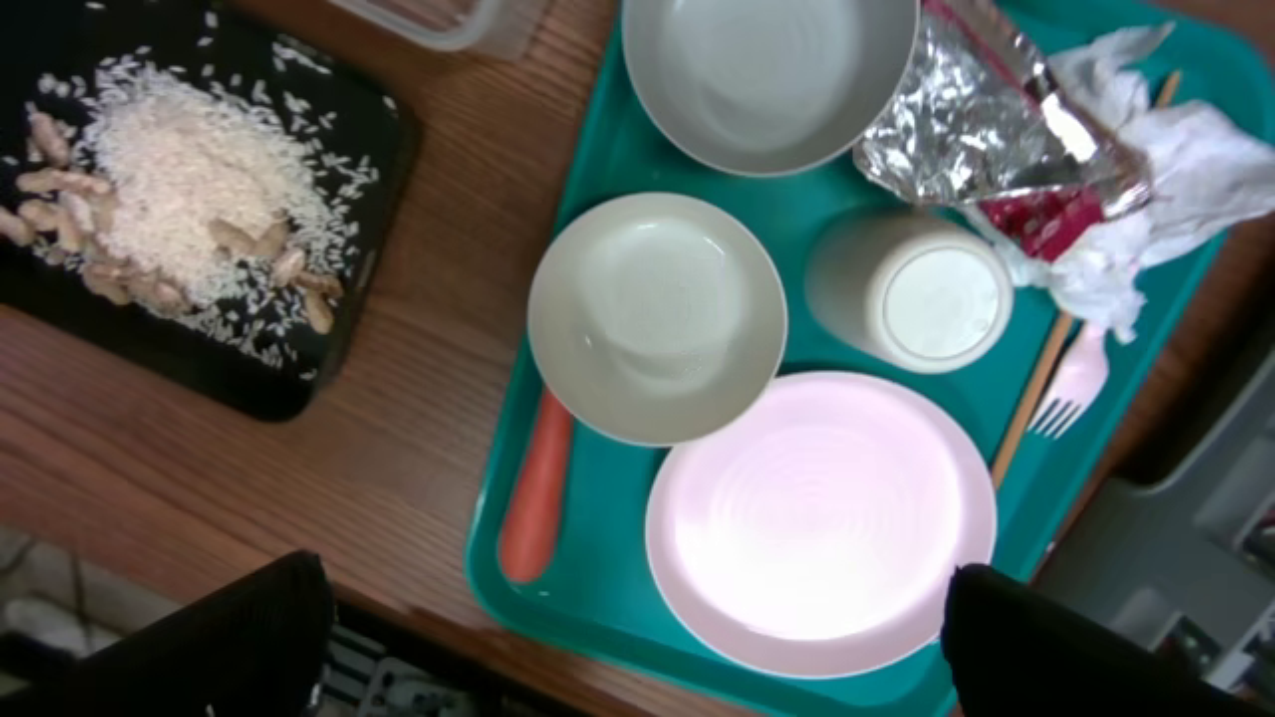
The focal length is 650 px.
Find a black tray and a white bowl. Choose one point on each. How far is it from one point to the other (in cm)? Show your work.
Black tray: at (60, 36), depth: about 32.9 cm
White bowl: at (658, 311), depth: about 33.7 cm
Difference across the image: about 33.7 cm
Depth difference = 33.7 - 32.9 = 0.8 cm
Distance = sqrt(difference across the image^2 + depth difference^2) = sqrt(33.7^2 + 0.8^2) = 33.7 cm
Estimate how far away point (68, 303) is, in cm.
35.9
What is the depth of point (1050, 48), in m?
0.297
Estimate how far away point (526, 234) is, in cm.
34.2
